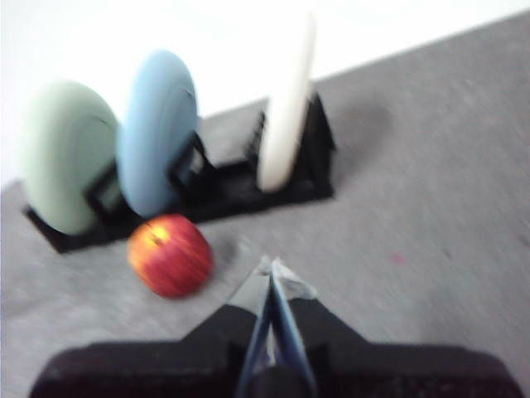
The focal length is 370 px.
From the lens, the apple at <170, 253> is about 13.0 in away.
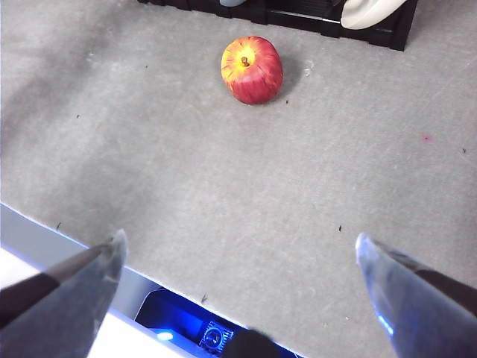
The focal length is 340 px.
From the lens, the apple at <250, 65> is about 14.5 in away.
